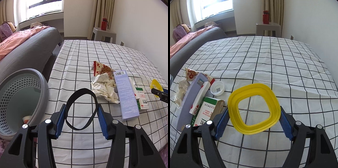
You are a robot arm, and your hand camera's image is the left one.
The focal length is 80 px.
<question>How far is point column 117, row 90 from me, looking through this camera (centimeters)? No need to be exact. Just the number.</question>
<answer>21</answer>
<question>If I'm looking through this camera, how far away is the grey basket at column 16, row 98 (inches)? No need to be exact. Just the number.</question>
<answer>11</answer>
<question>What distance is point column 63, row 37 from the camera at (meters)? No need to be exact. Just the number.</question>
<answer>1.77</answer>
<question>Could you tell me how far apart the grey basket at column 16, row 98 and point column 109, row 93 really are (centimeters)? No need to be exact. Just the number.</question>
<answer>40</answer>
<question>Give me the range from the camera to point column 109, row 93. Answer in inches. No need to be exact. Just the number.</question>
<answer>8</answer>
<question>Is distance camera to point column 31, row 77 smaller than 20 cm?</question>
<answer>no</answer>
